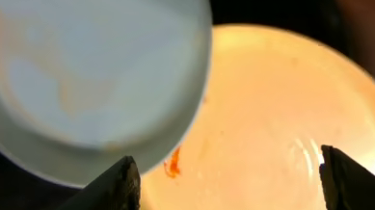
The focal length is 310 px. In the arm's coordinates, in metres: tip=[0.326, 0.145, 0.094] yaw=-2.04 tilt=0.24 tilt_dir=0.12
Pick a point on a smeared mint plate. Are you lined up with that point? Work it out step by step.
Smeared mint plate: at (62, 37)
Spot straight below the gripper: (245, 82)
Offset right in the picture: about -0.119 m
Offset up in the picture: about 0.026 m
Picture right, in the arm's axes = (cos(yaw), sin(yaw)) = (cos(-2.04), sin(-2.04)) = (-0.452, -0.892)
Picture up, in the arm's axes = (-sin(yaw), cos(yaw)) = (0.892, -0.452)
Move = offset right * picture right + offset up * picture up = -0.119 * (-0.452, -0.892) + 0.026 * (0.892, -0.452) = (0.077, 0.094) m
Goal = tip + move = (0.326, 0.145) + (0.077, 0.094) = (0.403, 0.239) m
Distance to move = sqrt(0.077^2 + 0.094^2) = 0.122 m
Lined up (within 0.02 m)? 0.122 >= 0.02, so no
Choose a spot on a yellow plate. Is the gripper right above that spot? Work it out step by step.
Yellow plate: at (304, 114)
Spot straight below the gripper: (245, 82)
Offset right in the picture: about 0.037 m
Offset up in the picture: about -0.018 m
Picture right, in the arm's axes = (cos(yaw), sin(yaw)) = (cos(-2.04), sin(-2.04)) = (-0.452, -0.892)
Picture up, in the arm's axes = (-sin(yaw), cos(yaw)) = (0.892, -0.452)
Move = offset right * picture right + offset up * picture up = 0.037 * (-0.452, -0.892) + (-0.018) * (0.892, -0.452) = (-0.033, -0.025) m
Goal = tip + move = (0.326, 0.145) + (-0.033, -0.025) = (0.293, 0.120) m
Distance to move = sqrt((-0.033)^2 + (-0.025)^2) = 0.041 m
Lined up (within 0.02 m)? 0.041 >= 0.02, so no
